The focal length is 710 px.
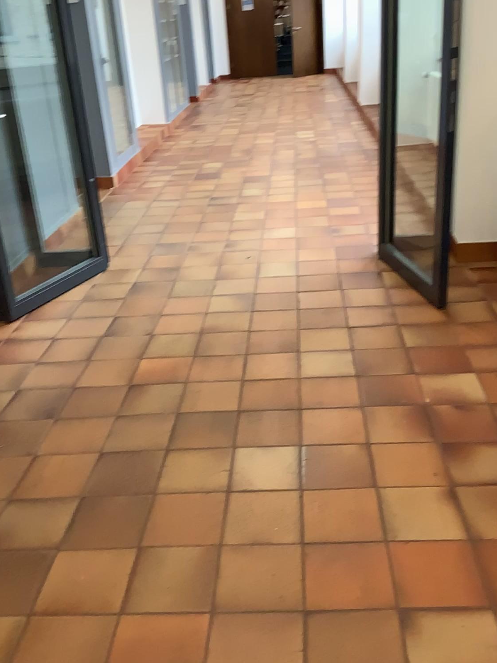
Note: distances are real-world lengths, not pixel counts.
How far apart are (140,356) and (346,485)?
52.1 inches

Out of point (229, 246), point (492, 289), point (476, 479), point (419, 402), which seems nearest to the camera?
point (476, 479)

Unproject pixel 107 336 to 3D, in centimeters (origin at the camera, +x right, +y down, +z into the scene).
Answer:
(-70, 2, 352)

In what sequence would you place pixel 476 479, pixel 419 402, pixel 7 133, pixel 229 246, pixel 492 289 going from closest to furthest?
pixel 476 479, pixel 419 402, pixel 492 289, pixel 7 133, pixel 229 246

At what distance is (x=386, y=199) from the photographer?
13.4 ft

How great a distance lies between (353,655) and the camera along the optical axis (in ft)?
5.70

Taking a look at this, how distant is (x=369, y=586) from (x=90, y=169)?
3.19 metres

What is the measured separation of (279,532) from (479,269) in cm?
236

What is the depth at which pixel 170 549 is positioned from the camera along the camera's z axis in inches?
83.7

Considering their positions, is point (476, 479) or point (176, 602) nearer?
point (176, 602)

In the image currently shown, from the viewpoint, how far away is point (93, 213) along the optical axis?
4.39m

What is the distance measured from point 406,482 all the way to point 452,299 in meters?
1.55

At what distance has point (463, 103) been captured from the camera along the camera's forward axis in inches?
144

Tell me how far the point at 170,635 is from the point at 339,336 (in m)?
1.78

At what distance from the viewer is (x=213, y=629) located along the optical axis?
72.8 inches

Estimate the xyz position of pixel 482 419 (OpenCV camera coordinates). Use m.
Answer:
(0.87, 0.33, 2.62)

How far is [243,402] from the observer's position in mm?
2850

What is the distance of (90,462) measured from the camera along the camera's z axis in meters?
2.56

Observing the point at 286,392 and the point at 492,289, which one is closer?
the point at 286,392

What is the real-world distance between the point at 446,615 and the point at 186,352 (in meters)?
1.79

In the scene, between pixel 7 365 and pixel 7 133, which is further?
pixel 7 133

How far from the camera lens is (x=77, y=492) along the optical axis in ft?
7.91

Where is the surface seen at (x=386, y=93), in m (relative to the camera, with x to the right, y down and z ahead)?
(0.79, -1.36, 3.98)
